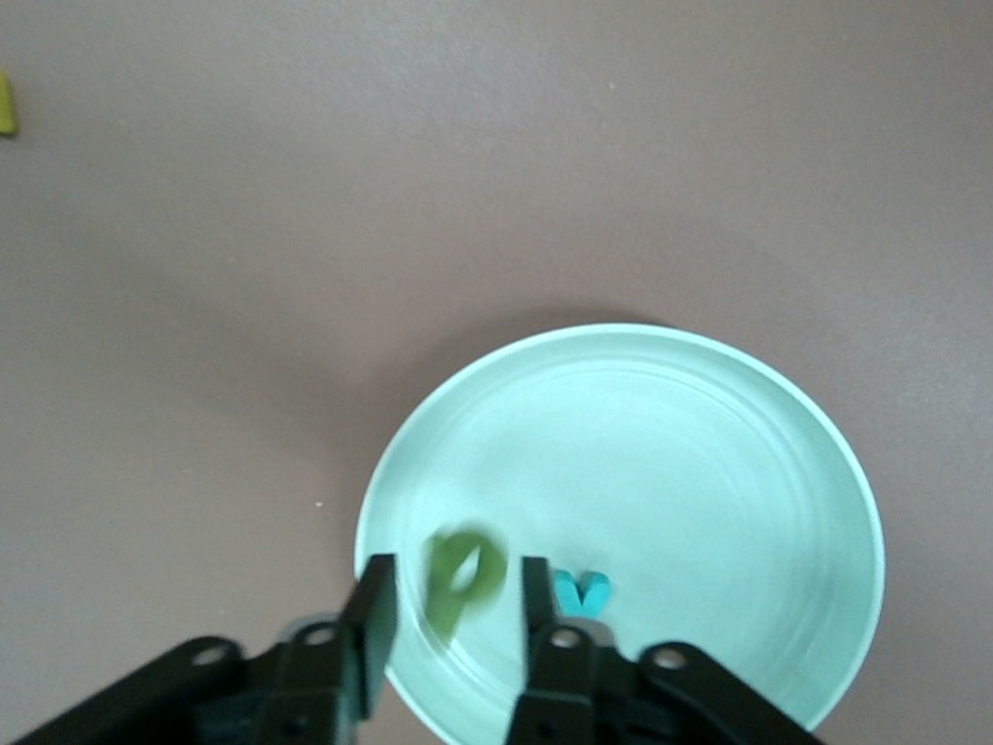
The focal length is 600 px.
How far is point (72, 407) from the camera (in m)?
0.264
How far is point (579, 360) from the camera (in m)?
0.226
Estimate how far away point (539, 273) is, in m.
0.234
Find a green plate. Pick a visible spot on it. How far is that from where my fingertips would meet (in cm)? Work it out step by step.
Where the fingertips would meet: at (460, 593), depth ~ 16.4 cm
Green plate: at (636, 453), depth ~ 23.6 cm
Forward = object depth - fingertip depth = 23.6 - 16.4 = 7.2 cm
Right of the fingertips ~ 6.4 cm
Down from the fingertips ~ -2.9 cm
Distance = sqrt(forward**2 + right**2 + down**2) = sqrt(7.2**2 + 6.4**2 + (-2.9)**2) = 10.1 cm
